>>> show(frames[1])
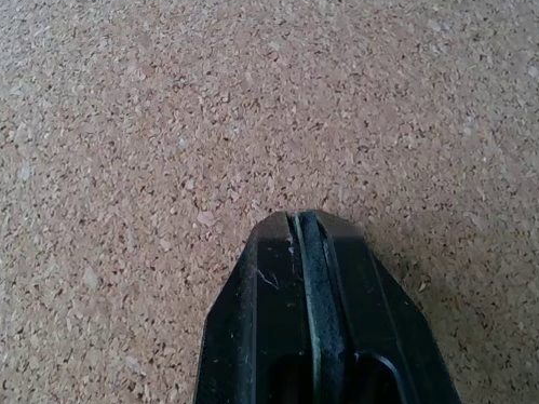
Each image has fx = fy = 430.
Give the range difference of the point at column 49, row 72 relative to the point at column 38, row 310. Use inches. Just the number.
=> 1.0
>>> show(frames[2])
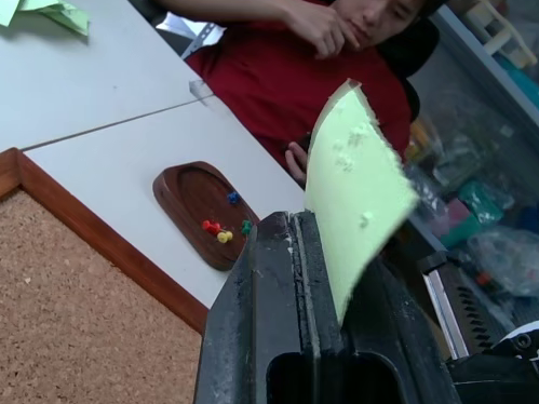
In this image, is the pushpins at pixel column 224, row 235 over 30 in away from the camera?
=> no
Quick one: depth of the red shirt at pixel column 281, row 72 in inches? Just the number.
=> 31.6
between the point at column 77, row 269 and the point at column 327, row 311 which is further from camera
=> point at column 77, row 269
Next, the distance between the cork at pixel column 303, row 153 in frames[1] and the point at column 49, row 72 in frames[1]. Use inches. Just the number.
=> 3.3
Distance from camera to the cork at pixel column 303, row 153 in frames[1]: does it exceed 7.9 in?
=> no
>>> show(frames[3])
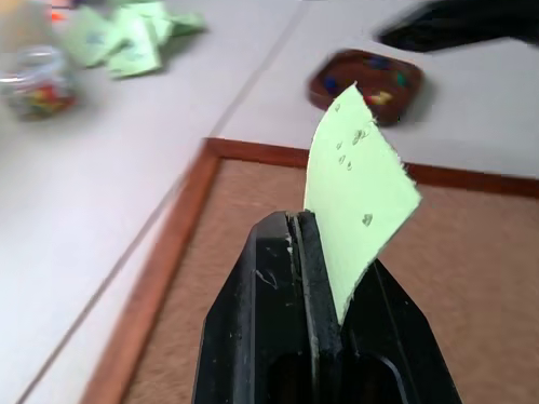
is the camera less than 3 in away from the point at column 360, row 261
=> yes
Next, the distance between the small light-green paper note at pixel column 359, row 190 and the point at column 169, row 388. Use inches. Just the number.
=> 7.3
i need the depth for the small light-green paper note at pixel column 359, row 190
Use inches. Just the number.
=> 2.8
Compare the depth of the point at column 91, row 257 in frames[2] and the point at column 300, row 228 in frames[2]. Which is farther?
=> point at column 91, row 257 in frames[2]
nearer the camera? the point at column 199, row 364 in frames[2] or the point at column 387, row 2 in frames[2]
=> point at column 199, row 364 in frames[2]
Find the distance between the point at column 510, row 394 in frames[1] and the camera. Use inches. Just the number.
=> 3.7
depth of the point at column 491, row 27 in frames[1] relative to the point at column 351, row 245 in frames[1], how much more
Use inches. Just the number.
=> 1.8
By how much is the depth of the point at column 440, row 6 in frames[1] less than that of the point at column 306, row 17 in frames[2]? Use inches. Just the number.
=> 24.7
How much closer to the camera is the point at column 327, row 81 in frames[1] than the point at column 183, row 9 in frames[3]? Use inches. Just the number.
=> 16.0
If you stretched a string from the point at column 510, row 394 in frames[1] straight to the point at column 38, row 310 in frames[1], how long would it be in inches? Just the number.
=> 4.4
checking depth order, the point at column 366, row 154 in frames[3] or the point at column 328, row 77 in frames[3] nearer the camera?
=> point at column 366, row 154 in frames[3]
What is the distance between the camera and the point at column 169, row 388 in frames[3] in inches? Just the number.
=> 8.5
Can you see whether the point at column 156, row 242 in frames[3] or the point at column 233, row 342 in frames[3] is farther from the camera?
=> point at column 156, row 242 in frames[3]
